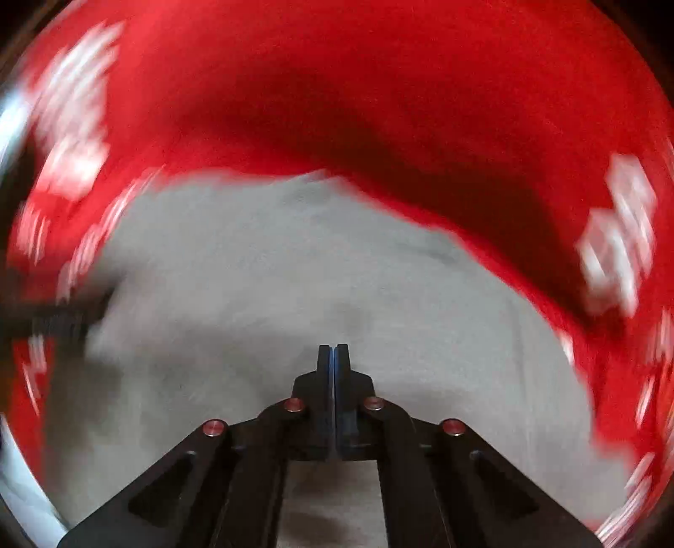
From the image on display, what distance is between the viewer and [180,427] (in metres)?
0.11

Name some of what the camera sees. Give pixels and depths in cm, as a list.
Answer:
- red blanket (379, 84): 14.6 cm

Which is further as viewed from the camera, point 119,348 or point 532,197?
point 532,197

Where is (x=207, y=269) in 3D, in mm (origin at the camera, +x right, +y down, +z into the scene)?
(-85, -12, 165)

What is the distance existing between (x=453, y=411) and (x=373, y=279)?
107 millimetres

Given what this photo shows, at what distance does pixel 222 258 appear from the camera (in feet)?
0.56

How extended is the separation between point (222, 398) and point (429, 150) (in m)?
0.23

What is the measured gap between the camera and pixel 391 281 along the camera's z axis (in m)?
0.18

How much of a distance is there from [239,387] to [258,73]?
0.780 feet

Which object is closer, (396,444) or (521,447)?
(396,444)

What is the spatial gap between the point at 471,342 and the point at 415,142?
159mm

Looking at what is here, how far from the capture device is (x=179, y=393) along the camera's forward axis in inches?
4.87

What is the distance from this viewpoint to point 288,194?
21.1 cm

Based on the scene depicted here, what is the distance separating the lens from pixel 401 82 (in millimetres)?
139

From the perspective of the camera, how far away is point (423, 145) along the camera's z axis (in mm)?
176

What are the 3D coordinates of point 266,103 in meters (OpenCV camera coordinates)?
(-0.057, -0.163, 0.184)

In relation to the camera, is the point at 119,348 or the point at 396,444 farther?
the point at 119,348

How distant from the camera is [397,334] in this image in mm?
162
